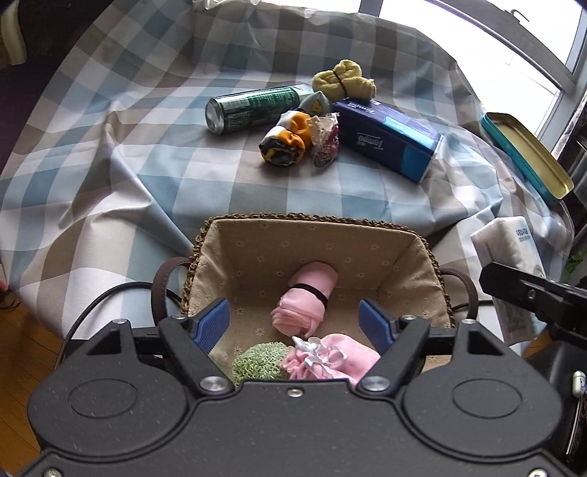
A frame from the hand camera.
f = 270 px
Q1. Teleop here, how wide is the pink mitten at (300, 308) so I can set the jaws?
A1. 40 millimetres.

Q2. How far does the camera sit from the pink mitten at (300, 308)?
A2. 247 millimetres.

Q3. Distance of the blue Tempo tissue pack at (371, 128) from the lens?
A3. 342 millimetres.

